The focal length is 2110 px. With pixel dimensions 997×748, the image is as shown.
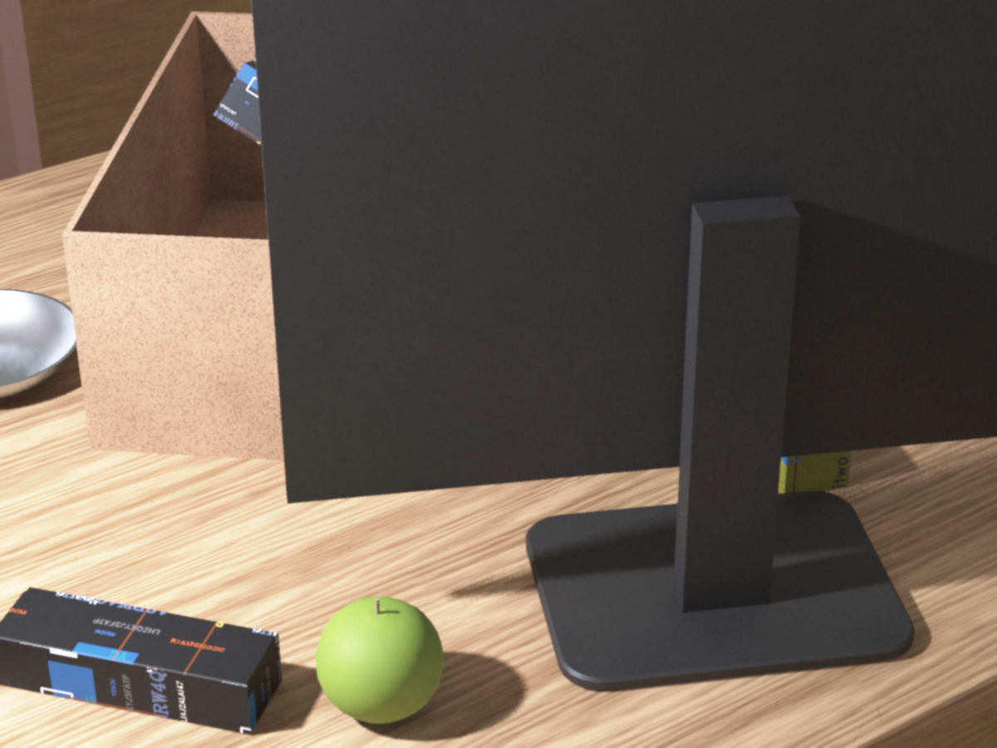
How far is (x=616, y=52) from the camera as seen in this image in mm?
1122

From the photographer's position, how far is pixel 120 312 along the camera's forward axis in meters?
1.41

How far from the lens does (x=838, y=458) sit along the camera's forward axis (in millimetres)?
1412

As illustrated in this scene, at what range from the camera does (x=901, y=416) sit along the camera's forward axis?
4.193ft

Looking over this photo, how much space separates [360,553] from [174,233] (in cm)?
40.6

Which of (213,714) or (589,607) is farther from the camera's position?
(589,607)

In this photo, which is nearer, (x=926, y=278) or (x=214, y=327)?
(x=926, y=278)

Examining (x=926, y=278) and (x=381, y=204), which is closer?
(x=381, y=204)

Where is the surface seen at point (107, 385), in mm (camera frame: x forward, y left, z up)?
(1440, 267, -8)

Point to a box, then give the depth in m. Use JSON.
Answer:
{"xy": [139, 659], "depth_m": 1.219}

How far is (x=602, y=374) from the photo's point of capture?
1.23m

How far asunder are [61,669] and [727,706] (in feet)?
1.28

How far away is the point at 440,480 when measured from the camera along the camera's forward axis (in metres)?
1.25

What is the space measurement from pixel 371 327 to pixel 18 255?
615 mm

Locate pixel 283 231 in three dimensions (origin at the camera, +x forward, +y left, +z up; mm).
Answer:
(1146, 117, 77)

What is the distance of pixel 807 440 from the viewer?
127.6 centimetres

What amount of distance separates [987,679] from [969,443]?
254mm

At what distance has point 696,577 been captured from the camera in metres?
1.28
